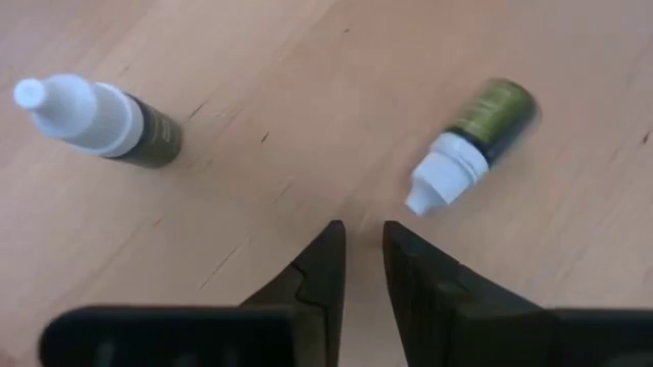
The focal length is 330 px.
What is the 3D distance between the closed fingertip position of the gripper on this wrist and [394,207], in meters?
0.016

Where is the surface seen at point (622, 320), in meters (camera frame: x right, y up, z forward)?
(0.031, -0.014, 0.035)

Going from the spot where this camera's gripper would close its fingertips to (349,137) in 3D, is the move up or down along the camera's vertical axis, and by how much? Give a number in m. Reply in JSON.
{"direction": "up", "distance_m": 0.034}

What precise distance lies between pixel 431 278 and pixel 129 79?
11.3 centimetres

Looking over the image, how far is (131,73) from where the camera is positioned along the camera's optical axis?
0.112 meters

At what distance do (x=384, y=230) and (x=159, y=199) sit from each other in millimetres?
74

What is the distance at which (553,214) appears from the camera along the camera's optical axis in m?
0.110

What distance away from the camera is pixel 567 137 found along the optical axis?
11.2cm

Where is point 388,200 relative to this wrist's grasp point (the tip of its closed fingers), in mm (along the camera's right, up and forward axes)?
(10, 13, 0)

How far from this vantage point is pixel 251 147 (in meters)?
0.112

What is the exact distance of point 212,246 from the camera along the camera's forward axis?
0.110m

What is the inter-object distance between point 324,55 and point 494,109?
57 millimetres

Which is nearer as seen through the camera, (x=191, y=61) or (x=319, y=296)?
(x=319, y=296)

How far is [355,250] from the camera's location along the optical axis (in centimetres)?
10.8

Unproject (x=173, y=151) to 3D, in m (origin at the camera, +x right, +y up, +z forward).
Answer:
(-0.050, 0.010, 0.108)

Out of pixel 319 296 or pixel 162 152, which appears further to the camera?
pixel 162 152

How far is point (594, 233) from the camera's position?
0.362 ft

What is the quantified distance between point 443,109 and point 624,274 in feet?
0.270

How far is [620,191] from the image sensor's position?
0.367 feet

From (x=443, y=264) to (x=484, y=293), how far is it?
0.013 m

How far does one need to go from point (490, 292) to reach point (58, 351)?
6.6cm

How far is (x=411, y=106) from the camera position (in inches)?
4.39

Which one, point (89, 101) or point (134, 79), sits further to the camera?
point (134, 79)

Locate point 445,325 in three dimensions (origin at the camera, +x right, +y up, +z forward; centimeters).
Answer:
(2.2, -2.6, 6.1)

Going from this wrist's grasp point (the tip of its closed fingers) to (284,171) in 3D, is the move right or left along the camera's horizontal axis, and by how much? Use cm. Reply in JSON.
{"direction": "left", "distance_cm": 2.5}
